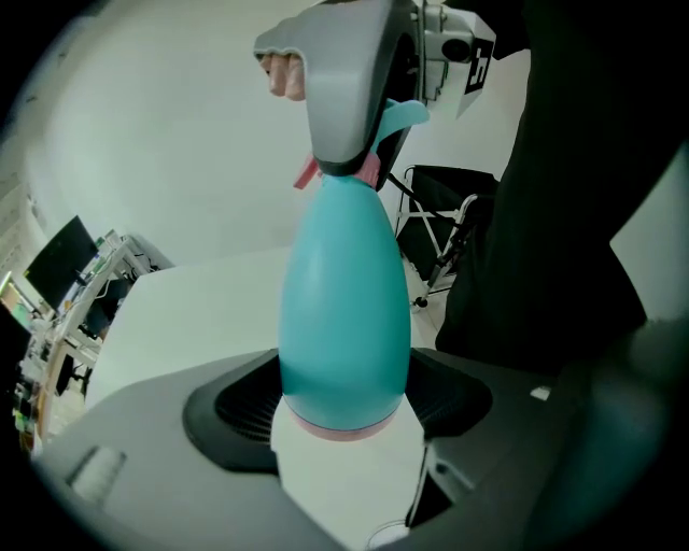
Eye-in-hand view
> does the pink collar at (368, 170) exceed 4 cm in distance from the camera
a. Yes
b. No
a
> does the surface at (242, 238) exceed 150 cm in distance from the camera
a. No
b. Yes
a
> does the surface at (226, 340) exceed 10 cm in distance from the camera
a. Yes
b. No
a
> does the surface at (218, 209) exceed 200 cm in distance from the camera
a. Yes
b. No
b
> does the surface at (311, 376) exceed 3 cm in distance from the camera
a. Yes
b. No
a
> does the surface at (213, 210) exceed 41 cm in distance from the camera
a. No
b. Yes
b
